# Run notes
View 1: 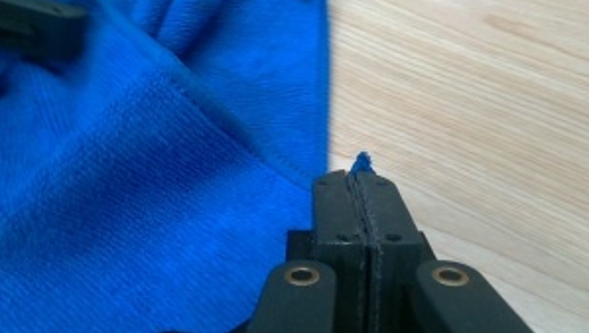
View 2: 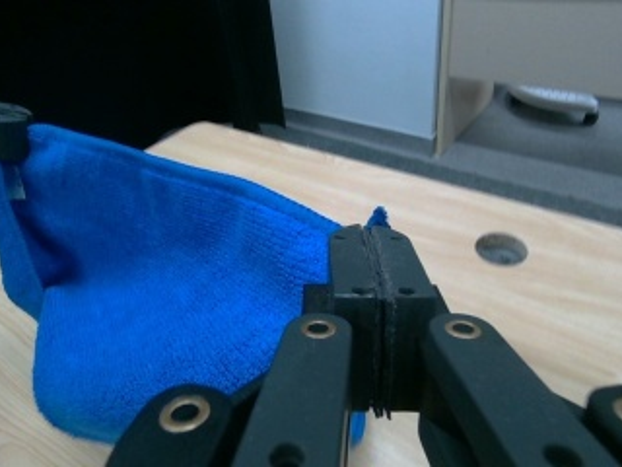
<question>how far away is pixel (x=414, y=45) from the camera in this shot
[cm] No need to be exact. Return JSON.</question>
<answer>{"answer_cm": 148}</answer>
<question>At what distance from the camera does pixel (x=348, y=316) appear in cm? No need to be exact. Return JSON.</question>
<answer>{"answer_cm": 8}</answer>
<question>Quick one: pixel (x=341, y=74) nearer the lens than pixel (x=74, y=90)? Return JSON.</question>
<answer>{"answer": false}</answer>
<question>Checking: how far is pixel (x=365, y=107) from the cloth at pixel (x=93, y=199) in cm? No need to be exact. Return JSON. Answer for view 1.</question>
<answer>{"answer_cm": 11}</answer>
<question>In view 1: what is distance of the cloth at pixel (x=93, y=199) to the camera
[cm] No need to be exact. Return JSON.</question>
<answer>{"answer_cm": 16}</answer>
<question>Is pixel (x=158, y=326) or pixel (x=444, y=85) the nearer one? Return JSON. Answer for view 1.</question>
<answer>{"answer": "pixel (x=158, y=326)"}</answer>
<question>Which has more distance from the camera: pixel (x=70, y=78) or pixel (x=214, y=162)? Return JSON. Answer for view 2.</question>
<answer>{"answer": "pixel (x=70, y=78)"}</answer>
